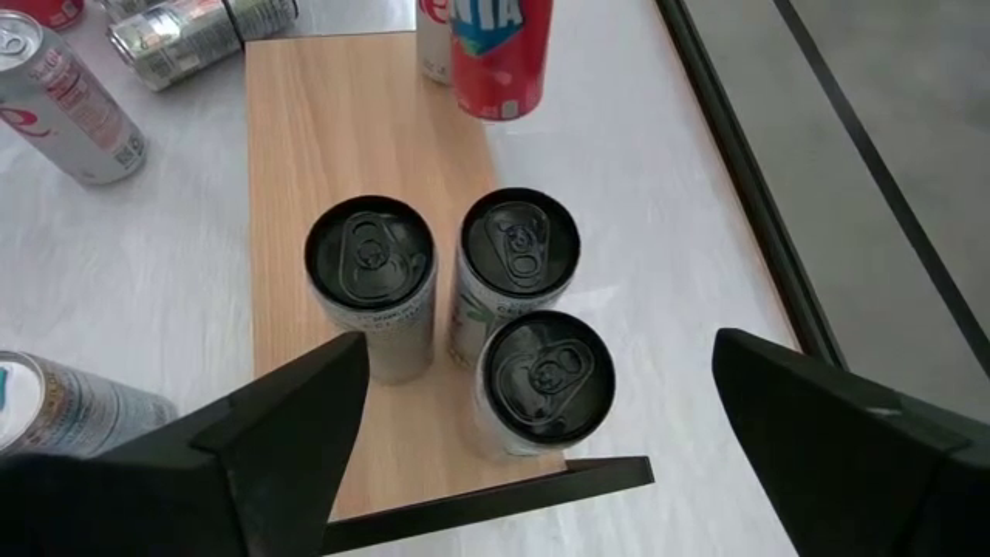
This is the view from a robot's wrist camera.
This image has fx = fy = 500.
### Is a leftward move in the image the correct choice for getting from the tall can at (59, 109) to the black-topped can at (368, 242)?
no

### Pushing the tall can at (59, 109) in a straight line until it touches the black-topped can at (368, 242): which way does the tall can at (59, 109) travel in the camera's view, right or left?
right

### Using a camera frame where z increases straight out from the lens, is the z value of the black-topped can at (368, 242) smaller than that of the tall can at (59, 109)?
yes

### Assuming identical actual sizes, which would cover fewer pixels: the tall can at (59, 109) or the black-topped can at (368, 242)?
the tall can

